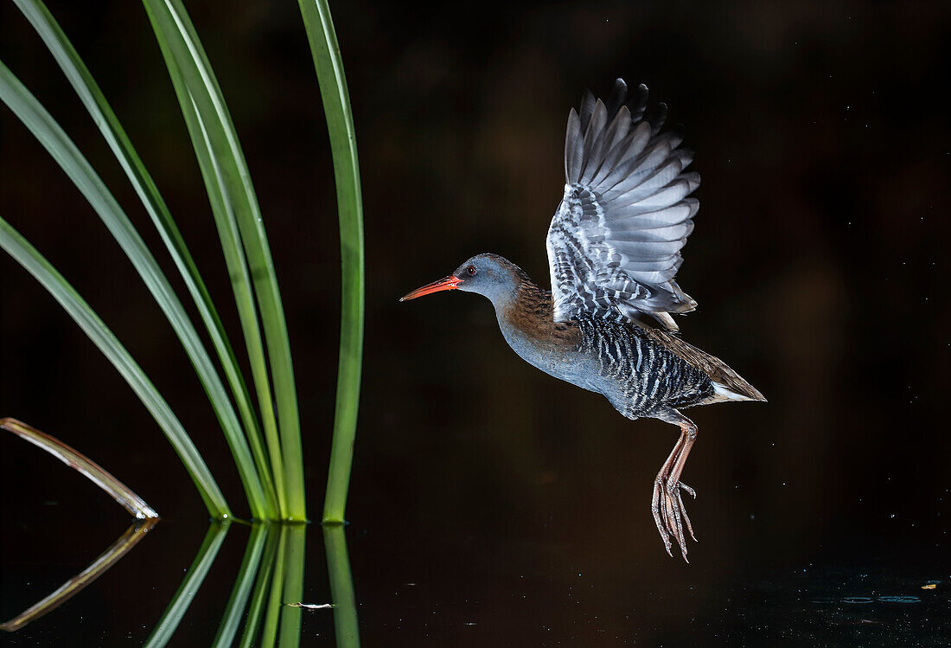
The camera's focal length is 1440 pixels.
i need the depth for the surface at (657, 221)
A) 53.0 centimeters B) 31.2 centimeters C) 89.9 centimeters
C
Let me check the distance from the surface at (609, 163) to the bird in flight at (617, 285).
A) 8.4 centimeters B) 4.0 centimeters C) 1.9 centimeters
A
Please compute the straight-line distance between the surface at (345, 413) and the surface at (657, 221).
A) 37.9 centimeters B) 26.7 centimeters C) 53.8 centimeters D) 76.5 centimeters
B
